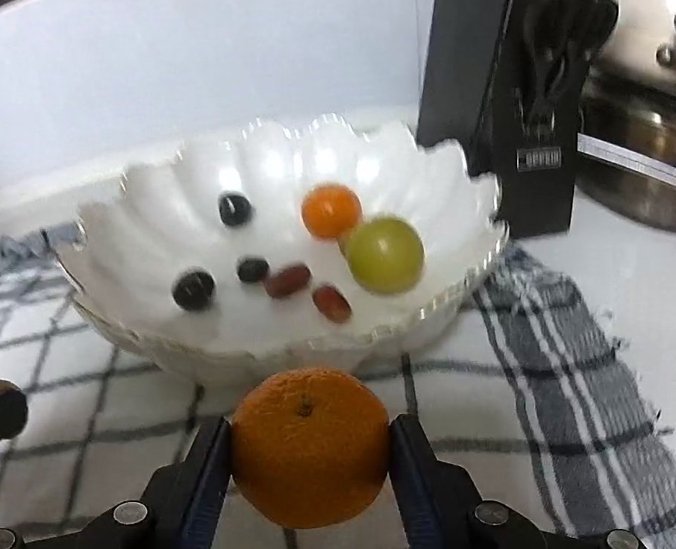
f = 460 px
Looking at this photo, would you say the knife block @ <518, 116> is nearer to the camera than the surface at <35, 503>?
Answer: No
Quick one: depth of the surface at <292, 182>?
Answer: The estimated depth of the surface at <292, 182> from the camera is 39.4 centimetres.
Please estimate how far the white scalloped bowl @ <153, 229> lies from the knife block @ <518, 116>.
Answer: The actual distance between the white scalloped bowl @ <153, 229> and the knife block @ <518, 116> is close to 29.0 centimetres.
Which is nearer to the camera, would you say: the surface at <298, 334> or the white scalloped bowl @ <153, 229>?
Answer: Between the surface at <298, 334> and the white scalloped bowl @ <153, 229>, the lens is nearest to the surface at <298, 334>.
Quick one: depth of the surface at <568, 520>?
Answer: Seen from the camera, the surface at <568, 520> lies at a depth of 17.0 centimetres.
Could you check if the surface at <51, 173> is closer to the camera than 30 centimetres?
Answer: No
